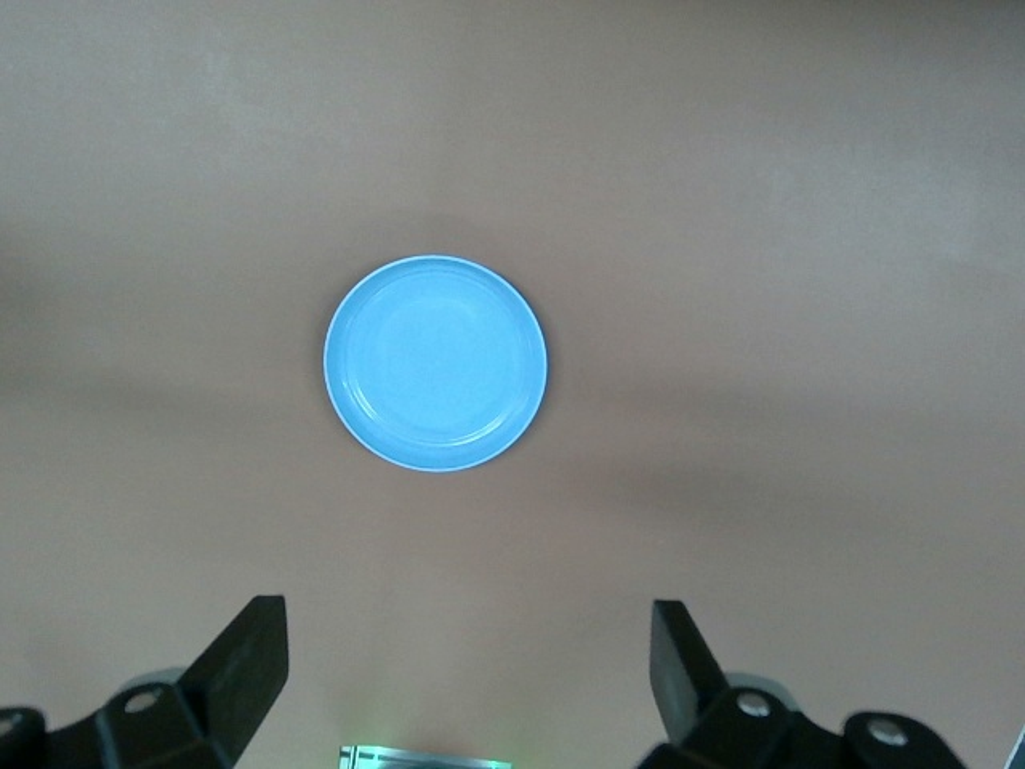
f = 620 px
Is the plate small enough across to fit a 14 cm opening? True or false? False
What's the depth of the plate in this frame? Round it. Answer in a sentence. The range from the camera to the plate is 57 cm.
